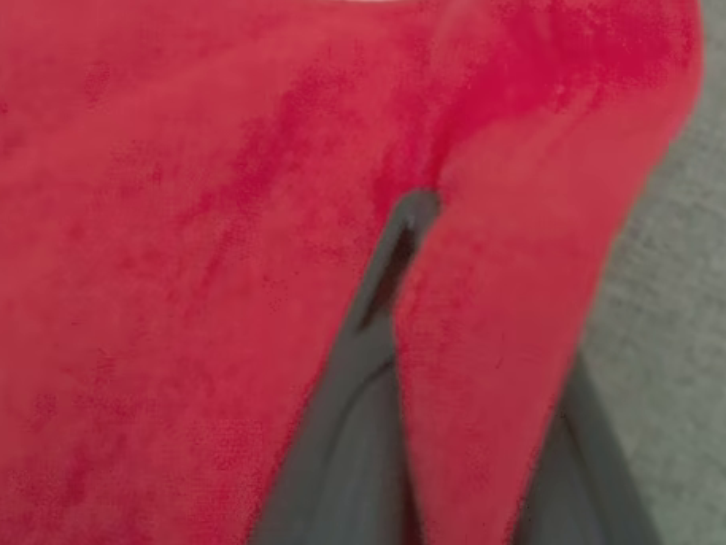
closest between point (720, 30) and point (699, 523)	point (699, 523)
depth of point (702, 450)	10.9cm
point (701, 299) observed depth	11.7cm
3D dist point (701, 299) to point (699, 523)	3.2cm
